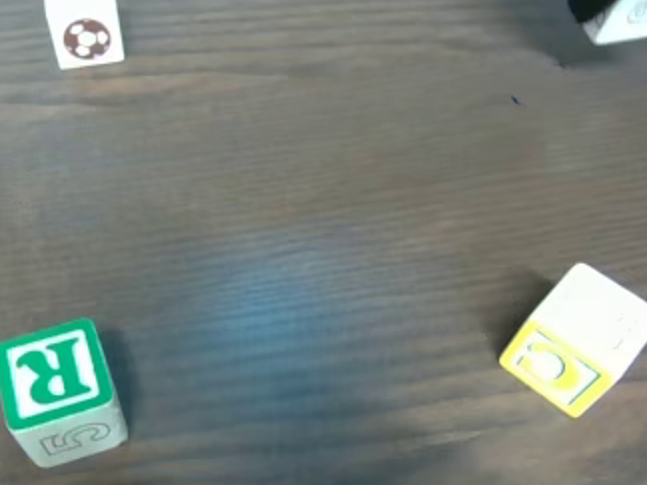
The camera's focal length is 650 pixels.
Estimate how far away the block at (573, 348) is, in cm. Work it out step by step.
True size ≈ 4.0 cm
Edge pixels: (542, 392), (619, 286)
Size in pixels = √((619 - 542)² + (392 - 286)²) = 131 px
Distance from the camera = focal length · true size / size in pixels = 650 · 4.0 / 131 = 19.8 cm
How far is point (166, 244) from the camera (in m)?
0.247
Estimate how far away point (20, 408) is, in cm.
17.8
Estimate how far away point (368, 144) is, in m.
0.275
